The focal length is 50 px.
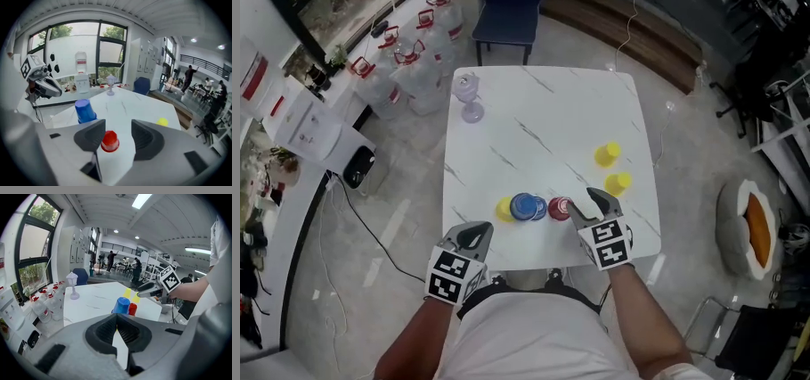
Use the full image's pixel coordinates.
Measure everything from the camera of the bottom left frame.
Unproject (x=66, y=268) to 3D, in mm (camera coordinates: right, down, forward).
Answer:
(-1180, -442, 1016)

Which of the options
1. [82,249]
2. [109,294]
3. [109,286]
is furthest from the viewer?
[82,249]

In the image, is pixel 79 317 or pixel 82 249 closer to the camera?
pixel 79 317

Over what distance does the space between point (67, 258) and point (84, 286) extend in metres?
1.088

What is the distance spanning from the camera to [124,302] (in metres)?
0.182

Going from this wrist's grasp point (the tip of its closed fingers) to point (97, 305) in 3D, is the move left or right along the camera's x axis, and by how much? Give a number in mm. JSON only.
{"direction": "left", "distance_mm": 138}

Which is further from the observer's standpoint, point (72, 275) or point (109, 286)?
point (109, 286)

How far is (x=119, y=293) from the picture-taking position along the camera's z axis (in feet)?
1.852

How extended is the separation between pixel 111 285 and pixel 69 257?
122.3 cm

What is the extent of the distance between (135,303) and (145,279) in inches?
103.76

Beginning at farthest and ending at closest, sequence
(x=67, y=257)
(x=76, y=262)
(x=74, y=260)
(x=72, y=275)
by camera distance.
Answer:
(x=76, y=262), (x=74, y=260), (x=67, y=257), (x=72, y=275)

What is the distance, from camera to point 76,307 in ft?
0.934

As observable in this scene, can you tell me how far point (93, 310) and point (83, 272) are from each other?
1.266 metres

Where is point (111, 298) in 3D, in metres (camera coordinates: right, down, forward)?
(-0.036, 0.098, 0.462)

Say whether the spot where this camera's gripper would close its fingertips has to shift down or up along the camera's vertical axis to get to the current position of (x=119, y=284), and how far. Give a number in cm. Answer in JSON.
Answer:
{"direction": "up", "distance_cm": 7.8}

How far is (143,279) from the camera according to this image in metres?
2.633

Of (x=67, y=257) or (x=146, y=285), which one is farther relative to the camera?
(x=67, y=257)

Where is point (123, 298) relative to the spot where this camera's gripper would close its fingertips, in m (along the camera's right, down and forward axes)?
(0.018, -0.008, 0.090)

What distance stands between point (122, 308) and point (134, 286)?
9.293ft

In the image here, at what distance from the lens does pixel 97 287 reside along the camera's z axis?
0.580m

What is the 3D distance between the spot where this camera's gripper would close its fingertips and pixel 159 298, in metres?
0.220

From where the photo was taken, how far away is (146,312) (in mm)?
361

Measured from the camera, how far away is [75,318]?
0.222 m

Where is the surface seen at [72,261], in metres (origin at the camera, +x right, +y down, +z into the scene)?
(-1.080, -0.631, 1.083)

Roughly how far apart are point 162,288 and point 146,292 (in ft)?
0.223

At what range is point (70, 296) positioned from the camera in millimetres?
334

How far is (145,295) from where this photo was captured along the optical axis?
0.751 ft
